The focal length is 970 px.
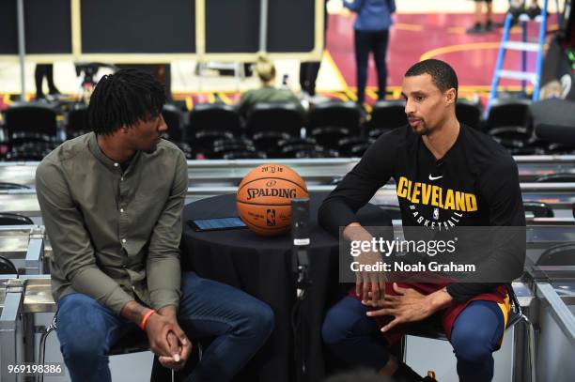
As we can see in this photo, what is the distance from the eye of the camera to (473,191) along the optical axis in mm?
3367

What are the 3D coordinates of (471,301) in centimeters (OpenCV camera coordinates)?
(62, 37, 326)

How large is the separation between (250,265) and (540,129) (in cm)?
118

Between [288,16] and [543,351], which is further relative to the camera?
[288,16]

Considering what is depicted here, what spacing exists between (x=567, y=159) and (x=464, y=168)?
9.64 feet

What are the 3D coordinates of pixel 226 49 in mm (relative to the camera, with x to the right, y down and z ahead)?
(-604, -1415, 9648)

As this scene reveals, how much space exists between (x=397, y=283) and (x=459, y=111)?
14.4ft

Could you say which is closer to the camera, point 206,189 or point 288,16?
point 206,189

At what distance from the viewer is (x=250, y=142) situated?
7023 millimetres

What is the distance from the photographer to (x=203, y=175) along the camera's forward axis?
5.58 meters

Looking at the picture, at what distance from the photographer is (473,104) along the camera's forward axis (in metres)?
7.67

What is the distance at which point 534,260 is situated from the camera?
4.05 metres

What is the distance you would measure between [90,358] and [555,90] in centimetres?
629

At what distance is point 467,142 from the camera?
3418 millimetres

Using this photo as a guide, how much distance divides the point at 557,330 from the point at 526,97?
810cm

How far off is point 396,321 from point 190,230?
2.74ft

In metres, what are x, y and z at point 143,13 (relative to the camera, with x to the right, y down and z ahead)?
(-1.41, -1.74, 9.48)

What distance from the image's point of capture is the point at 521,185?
5094 mm

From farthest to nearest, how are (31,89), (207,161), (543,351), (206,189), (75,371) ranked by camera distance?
(31,89) > (207,161) > (206,189) > (543,351) > (75,371)

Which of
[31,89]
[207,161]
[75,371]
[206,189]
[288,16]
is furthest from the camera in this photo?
[31,89]

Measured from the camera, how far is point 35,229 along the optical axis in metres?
4.06

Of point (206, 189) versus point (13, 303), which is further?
point (206, 189)

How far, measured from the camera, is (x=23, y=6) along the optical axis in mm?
9297
